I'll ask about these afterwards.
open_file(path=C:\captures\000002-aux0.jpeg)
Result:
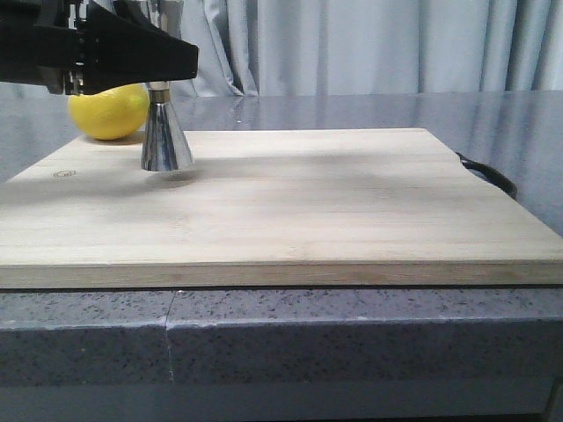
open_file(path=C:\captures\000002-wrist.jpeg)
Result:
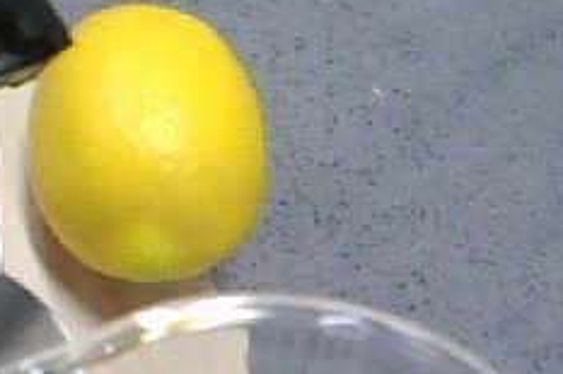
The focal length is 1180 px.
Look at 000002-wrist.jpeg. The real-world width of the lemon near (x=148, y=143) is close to 0.063 m.
